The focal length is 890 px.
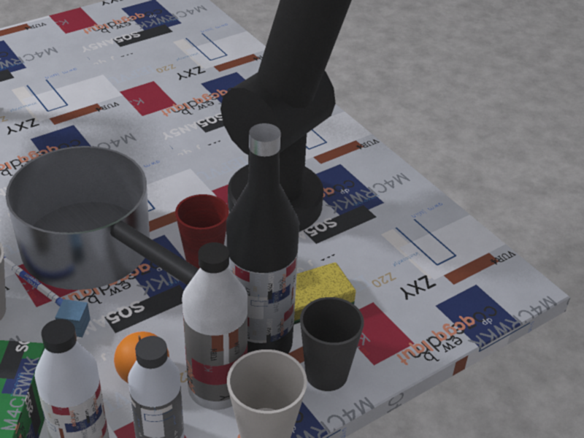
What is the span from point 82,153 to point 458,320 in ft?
1.73

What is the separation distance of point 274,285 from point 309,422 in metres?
0.16

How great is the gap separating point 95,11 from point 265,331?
0.87 metres

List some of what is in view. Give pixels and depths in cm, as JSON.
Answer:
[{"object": "block", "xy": [75, 314], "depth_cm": 103.0}, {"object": "bottle", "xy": [155, 391], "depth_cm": 85.9}, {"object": "cup", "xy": [201, 217], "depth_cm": 113.5}]

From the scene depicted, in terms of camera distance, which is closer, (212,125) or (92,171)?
(92,171)

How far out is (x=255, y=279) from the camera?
92.9 cm

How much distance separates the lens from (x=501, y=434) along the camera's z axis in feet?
6.73

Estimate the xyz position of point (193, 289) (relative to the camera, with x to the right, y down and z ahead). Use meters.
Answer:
(-0.097, 0.069, 0.881)

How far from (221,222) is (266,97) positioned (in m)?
0.16

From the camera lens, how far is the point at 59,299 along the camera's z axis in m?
1.07

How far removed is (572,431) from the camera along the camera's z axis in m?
2.06

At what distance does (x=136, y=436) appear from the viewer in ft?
3.03

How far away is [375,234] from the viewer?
1.20 meters

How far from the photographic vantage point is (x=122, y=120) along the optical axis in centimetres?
136.8

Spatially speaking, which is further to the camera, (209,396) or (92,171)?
(92,171)

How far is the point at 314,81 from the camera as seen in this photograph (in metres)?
1.05

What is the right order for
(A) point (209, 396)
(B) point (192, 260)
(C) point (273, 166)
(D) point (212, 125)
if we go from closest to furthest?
(C) point (273, 166), (A) point (209, 396), (B) point (192, 260), (D) point (212, 125)

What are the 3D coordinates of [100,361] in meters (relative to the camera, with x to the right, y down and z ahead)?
(-0.218, 0.163, 1.018)
